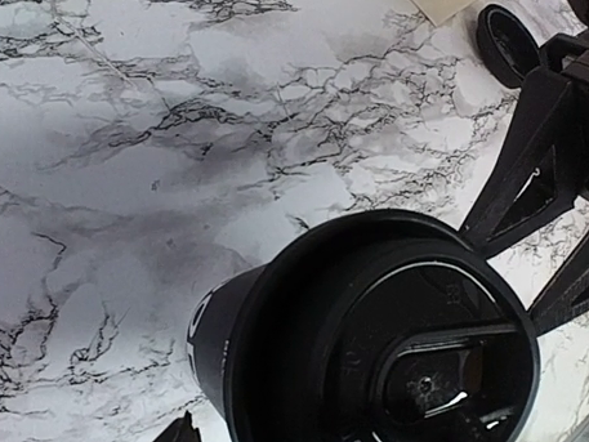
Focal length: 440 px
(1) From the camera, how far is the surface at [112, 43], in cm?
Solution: The surface at [112, 43] sits about 19.5 cm away.
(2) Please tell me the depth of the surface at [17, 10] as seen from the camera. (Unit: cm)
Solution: Depth: 17.2 cm.
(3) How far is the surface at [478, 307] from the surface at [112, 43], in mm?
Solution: Estimated: 201 mm.
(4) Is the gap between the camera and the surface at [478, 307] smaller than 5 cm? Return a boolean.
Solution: False
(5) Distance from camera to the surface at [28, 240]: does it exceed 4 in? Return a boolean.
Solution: True
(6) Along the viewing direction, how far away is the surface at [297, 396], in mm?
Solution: That's 81 mm.
